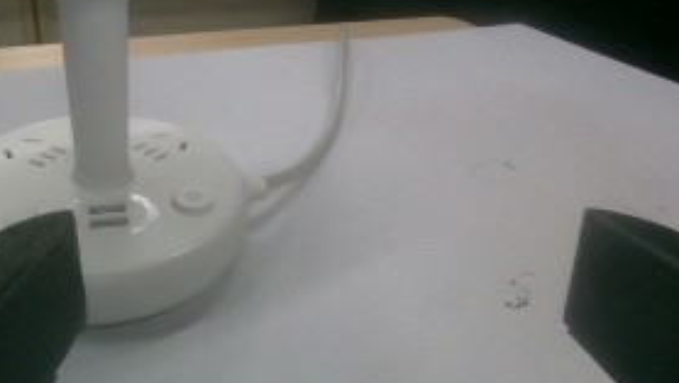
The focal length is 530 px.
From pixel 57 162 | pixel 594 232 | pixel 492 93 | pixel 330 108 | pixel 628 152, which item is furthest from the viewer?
pixel 492 93

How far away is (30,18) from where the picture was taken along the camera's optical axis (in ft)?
4.000

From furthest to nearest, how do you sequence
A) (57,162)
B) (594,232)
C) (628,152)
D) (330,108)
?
(628,152)
(330,108)
(57,162)
(594,232)

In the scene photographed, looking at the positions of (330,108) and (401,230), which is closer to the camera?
(401,230)

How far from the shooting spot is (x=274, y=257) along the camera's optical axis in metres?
0.227

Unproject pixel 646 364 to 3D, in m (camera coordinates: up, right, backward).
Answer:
(-0.024, 0.042, -0.080)

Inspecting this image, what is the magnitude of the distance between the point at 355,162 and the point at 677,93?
38.8 cm

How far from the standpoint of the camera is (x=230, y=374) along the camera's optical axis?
172mm

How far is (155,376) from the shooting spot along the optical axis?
16.4 cm

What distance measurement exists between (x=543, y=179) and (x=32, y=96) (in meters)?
0.315

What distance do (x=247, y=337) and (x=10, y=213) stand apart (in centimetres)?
9.5

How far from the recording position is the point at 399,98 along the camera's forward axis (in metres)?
0.404

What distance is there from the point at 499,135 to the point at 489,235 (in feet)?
0.412

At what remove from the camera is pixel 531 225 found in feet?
0.954

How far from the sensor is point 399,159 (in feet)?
1.060

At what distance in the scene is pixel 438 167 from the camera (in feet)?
1.065

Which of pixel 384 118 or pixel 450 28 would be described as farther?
pixel 450 28

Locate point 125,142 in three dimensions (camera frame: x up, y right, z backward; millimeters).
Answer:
(19, -82, -193)

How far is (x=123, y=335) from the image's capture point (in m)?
0.175

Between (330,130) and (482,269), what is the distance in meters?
0.130

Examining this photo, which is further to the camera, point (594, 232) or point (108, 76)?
point (108, 76)

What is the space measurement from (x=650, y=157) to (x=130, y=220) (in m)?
0.363

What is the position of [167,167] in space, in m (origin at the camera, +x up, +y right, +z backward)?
(0.010, -0.073, -0.215)
